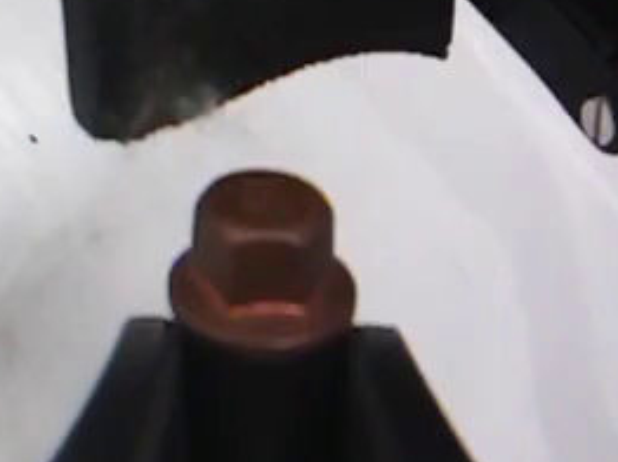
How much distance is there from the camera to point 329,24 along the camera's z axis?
0.140 metres

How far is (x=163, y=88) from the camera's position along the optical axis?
0.124 metres

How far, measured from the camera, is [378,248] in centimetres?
49.8

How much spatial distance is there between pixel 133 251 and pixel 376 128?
0.166 m

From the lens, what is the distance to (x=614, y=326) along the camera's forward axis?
56.6cm

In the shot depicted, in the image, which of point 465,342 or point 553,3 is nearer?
point 553,3

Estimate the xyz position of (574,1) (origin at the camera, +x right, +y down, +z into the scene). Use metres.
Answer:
(0.036, -0.031, 0.158)

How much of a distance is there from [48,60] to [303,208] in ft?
1.124

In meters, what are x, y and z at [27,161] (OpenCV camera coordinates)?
(-0.099, -0.024, 0.407)

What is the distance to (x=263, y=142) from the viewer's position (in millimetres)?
486

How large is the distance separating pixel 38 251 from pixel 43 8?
0.348 feet

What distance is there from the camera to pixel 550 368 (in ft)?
1.711

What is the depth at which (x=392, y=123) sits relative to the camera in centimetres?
55.2

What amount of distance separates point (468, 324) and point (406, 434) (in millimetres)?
412

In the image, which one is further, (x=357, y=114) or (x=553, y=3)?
(x=357, y=114)

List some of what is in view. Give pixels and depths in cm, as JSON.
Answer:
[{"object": "copper bolt", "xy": [253, 253], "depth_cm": 10.7}]

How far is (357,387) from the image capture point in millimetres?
107
